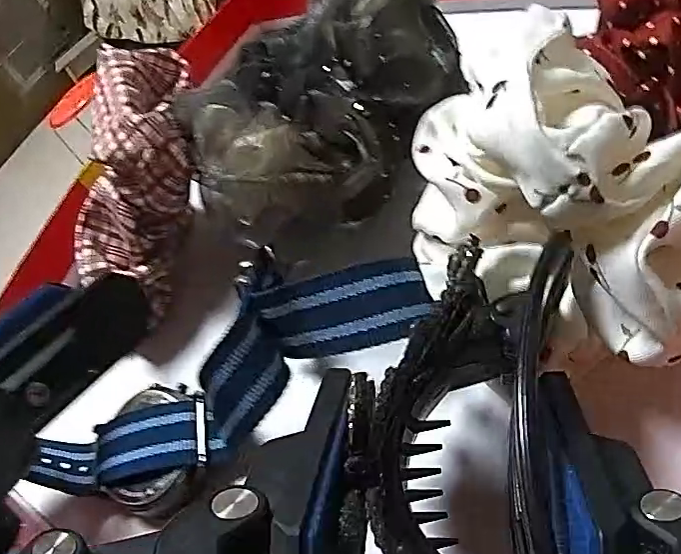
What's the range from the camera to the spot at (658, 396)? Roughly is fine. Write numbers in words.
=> five inches
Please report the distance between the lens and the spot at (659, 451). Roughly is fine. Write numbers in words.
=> five inches
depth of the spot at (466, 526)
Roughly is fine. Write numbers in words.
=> five inches
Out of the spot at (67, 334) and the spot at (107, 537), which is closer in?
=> the spot at (67, 334)
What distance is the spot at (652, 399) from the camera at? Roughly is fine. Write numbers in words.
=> five inches
